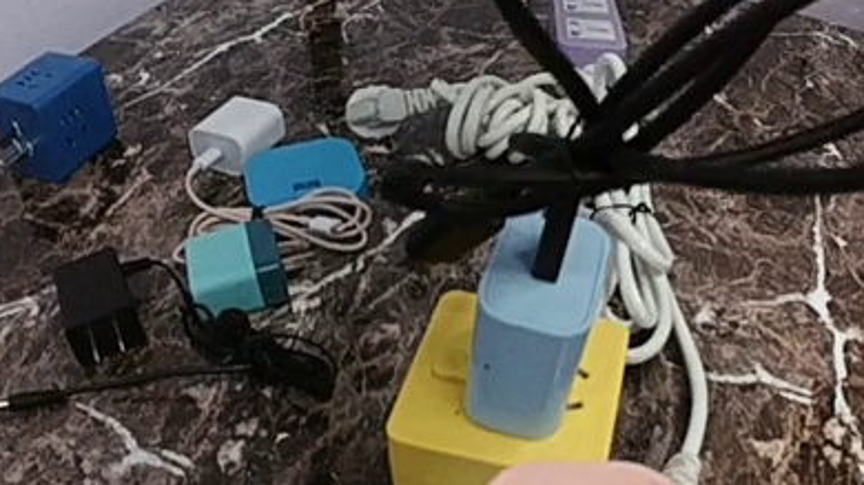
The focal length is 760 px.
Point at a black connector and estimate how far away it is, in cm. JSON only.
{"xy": [103, 324], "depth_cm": 31.0}
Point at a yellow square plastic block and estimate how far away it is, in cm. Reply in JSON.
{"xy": [446, 457], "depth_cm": 19.6}
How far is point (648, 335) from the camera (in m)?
0.340
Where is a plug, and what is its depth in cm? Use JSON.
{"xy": [244, 125], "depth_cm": 42.0}
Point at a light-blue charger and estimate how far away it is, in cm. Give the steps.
Pixel: (535, 324)
Edges: (479, 304), (586, 341)
Span in the image = sqrt((586 - 479)^2 + (341 - 304)^2) = 113 px
Real span ≈ 2.5 cm
Depth = focal length * real span / span in the image = 760 * 2.5 / 113 = 16.8 cm
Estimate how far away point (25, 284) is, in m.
0.355
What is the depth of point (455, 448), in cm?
19.5
